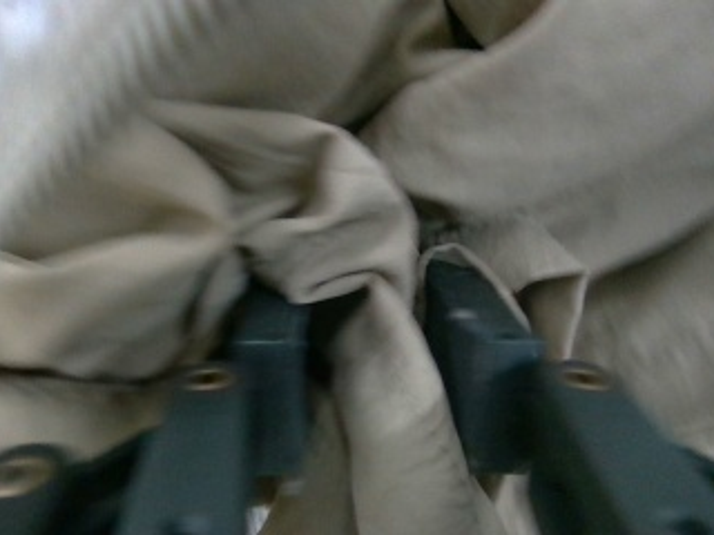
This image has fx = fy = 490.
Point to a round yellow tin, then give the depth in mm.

round yellow tin not visible

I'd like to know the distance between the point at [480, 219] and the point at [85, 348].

77 mm

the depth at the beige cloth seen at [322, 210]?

83 mm

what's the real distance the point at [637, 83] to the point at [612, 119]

7 mm

